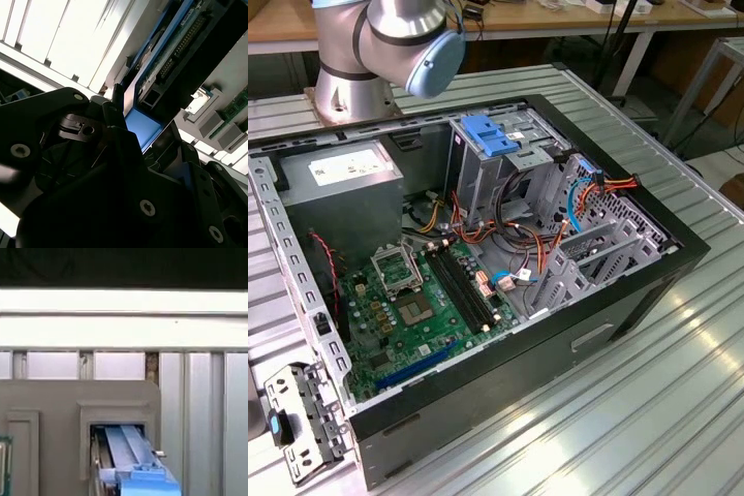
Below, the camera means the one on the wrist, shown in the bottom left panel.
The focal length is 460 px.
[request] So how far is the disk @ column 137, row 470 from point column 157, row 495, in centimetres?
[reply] Estimated: 1.8 centimetres.
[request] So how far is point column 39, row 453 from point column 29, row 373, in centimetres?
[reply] Estimated: 4.7 centimetres.
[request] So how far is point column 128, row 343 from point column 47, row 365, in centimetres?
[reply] Estimated: 5.0 centimetres.
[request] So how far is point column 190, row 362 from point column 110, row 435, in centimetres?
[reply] Estimated: 8.8 centimetres.
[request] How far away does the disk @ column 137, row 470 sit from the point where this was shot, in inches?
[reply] Looks like 6.1 inches.
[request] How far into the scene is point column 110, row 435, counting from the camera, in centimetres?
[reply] 21.8 centimetres or so.
